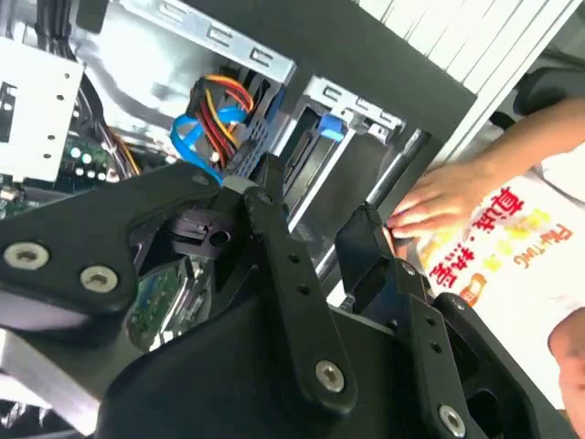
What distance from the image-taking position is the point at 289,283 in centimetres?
7.9

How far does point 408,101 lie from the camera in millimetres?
219

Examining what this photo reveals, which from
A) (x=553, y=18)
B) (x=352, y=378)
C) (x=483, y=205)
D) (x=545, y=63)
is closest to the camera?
(x=352, y=378)

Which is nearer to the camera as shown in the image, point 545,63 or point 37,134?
point 37,134

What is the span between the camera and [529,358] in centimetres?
60.0

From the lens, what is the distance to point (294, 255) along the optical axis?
0.089 m

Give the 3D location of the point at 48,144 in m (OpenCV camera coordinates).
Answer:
(-0.112, -0.034, 0.166)

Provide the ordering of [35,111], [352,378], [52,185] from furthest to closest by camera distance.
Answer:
[52,185] → [35,111] → [352,378]

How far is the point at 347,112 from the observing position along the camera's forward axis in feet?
0.735

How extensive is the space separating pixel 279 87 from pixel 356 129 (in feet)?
0.206

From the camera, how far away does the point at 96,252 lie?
2.63 inches

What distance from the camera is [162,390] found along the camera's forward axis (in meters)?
0.055

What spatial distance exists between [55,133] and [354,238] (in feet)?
0.466

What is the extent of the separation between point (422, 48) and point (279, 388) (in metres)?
0.437

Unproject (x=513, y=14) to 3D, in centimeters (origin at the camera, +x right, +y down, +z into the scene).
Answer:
(26.4, -24.2, 42.6)

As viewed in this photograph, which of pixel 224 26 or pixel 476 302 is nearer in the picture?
pixel 224 26

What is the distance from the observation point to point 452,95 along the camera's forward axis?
0.229 m

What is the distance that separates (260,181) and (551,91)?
69.1 cm

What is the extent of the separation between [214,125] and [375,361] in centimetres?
15.5

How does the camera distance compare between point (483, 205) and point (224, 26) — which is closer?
point (224, 26)

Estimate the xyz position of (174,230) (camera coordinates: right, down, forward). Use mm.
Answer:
(-32, 4, 101)

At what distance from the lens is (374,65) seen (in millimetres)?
195

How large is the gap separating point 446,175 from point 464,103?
304mm
